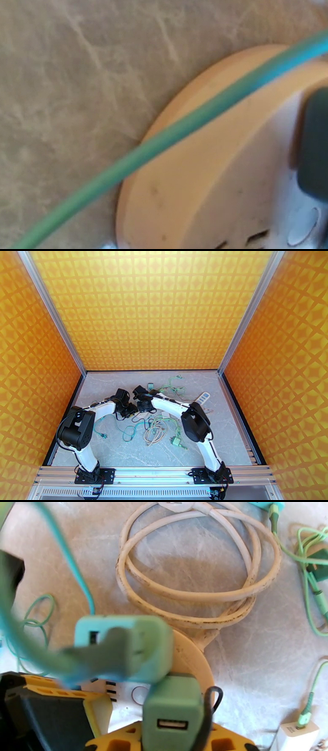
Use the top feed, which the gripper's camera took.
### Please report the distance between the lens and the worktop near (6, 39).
6.6 centimetres

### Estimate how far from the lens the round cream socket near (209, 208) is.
7.3 centimetres

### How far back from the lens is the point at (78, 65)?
7.6 centimetres

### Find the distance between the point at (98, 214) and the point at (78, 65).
4.2 centimetres

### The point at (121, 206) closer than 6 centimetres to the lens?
nope

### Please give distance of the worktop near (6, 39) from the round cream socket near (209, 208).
5.4 centimetres

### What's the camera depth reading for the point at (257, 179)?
7.7 centimetres

